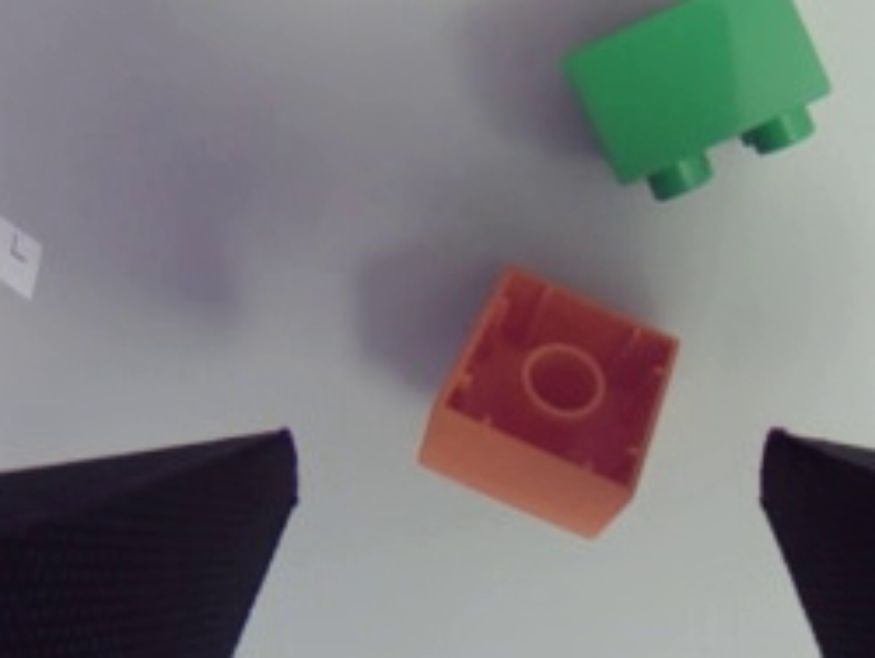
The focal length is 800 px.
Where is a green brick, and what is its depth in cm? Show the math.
Location: (698, 78)
Edge pixels: (599, 136), (809, 39)
Size in the image = sqrt((809 - 599)^2 + (136 - 39)^2) = 231 px
Actual size: about 3.1 cm
Depth = focal length * actual size / size in the image = 800 * 3.1 / 231 = 10.7 cm
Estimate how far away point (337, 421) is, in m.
0.153
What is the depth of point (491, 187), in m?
0.139
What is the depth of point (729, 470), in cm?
14.4
